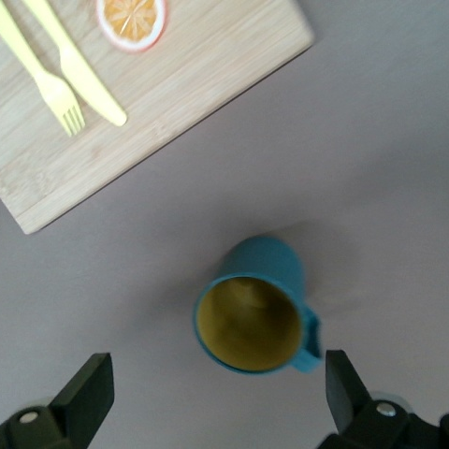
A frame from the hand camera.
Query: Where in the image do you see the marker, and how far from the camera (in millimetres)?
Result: Marker not found.
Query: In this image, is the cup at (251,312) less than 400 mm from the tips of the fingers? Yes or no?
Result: Yes.
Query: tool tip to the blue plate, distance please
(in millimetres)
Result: No blue plate visible.
